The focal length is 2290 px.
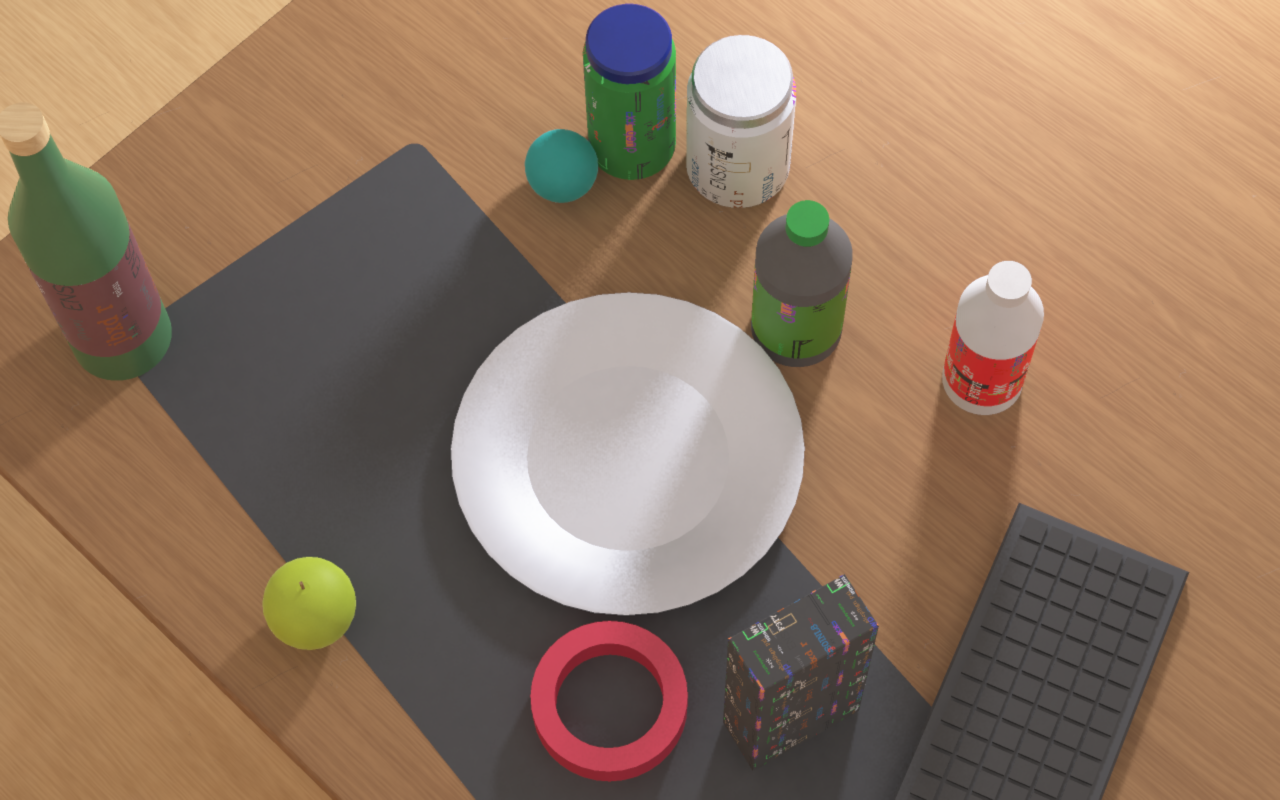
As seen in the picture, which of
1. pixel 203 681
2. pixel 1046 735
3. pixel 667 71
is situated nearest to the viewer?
pixel 1046 735

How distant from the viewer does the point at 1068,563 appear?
1.64 meters

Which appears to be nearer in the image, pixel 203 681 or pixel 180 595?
pixel 180 595

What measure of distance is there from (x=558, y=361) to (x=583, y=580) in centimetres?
17.8

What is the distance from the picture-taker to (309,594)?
1.59 m

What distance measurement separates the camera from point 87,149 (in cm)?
252.9

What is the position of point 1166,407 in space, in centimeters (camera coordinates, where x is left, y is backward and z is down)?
(-39.2, -170.8, 0.6)

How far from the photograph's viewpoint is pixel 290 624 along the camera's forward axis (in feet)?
5.21

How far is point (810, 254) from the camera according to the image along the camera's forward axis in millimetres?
1608

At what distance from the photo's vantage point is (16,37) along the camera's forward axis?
259.5 cm

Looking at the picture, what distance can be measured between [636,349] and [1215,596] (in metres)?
0.46

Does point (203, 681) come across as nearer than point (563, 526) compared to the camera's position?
No

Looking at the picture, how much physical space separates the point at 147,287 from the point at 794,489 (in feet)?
1.61

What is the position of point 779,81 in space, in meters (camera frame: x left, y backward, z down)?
(-0.103, -1.685, -0.234)

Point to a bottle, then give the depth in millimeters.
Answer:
(993,340), 1607 millimeters

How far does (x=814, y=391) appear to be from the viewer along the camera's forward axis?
1.72 m

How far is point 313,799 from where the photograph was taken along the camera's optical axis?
7.246 feet

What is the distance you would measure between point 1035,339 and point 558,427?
13.99 inches
